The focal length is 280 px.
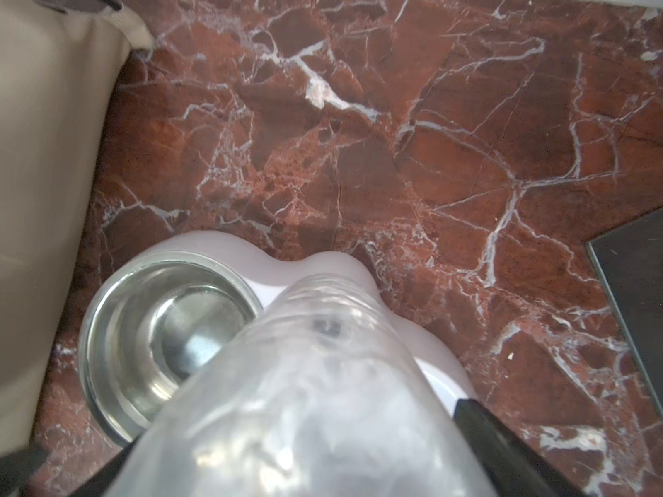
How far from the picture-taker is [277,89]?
0.237 meters

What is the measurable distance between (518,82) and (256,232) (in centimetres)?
24.4

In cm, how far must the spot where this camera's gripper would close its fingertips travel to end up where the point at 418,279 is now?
15.8

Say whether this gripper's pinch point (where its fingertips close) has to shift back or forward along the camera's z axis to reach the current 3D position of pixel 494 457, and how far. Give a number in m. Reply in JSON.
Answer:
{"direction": "back", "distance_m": 0.026}

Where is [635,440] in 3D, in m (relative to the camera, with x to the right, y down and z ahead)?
(0.241, 0.142, 0.227)

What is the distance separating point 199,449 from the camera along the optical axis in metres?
0.067

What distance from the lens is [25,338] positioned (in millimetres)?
207

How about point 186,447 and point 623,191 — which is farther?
point 623,191

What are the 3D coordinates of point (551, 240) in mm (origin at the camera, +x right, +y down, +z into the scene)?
(178, -6, 230)

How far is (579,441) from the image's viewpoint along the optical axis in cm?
22.8

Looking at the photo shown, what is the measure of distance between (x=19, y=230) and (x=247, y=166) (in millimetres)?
157

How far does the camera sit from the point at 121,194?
0.783ft

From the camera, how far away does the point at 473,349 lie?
231mm

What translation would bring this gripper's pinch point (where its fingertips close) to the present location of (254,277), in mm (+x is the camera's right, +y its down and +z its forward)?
(-53, -32, 100)

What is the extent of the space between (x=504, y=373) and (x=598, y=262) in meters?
0.111

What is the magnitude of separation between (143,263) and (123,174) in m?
0.102

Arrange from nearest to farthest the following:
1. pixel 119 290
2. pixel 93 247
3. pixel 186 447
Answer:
pixel 186 447 → pixel 119 290 → pixel 93 247

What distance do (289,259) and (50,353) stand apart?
0.215 m

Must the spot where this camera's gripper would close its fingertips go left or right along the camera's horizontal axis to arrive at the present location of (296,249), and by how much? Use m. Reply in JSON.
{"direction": "left", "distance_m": 0.029}

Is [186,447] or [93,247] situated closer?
[186,447]

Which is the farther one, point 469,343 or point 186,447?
point 469,343

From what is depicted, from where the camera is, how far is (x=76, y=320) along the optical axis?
23.8 cm

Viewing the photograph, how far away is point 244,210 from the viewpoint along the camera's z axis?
23.6 cm

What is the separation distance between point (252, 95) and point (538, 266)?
27.1cm

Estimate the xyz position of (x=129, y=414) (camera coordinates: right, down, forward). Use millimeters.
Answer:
(-146, 112, 198)

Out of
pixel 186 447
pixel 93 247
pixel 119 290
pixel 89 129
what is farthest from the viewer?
pixel 93 247

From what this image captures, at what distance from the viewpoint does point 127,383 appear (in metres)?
0.207
